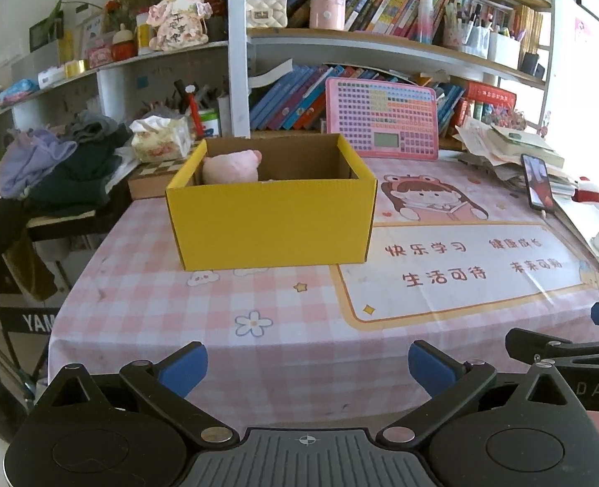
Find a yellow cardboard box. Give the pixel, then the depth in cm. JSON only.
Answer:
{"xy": [273, 225], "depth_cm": 35.6}

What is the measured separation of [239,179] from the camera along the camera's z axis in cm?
41.6

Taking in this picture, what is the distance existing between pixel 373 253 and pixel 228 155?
247 mm

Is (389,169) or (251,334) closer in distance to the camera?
(251,334)

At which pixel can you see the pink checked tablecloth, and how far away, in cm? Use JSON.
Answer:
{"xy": [208, 314], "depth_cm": 32.4}

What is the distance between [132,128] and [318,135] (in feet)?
1.32

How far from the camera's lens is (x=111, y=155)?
59.2cm

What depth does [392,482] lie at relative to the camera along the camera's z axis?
0.04 m

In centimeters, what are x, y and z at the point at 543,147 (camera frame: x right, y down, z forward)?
(66.0, -28.2, 62.7)

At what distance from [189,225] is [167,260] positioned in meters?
0.09

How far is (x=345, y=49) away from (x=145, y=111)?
0.65 metres

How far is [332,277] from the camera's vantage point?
1.240ft

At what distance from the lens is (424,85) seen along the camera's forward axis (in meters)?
0.75

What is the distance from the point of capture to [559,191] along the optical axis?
0.63 metres

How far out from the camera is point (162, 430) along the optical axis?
5.5cm

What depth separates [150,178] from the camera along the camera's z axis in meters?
0.55

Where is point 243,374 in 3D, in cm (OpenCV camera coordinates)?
(-6.1, 13.9, 30.7)

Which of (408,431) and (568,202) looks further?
(568,202)

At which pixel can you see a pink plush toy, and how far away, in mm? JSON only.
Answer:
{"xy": [234, 167], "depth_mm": 412}

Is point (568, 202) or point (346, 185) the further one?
point (568, 202)

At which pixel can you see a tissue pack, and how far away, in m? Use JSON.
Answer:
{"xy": [162, 137], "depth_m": 0.579}
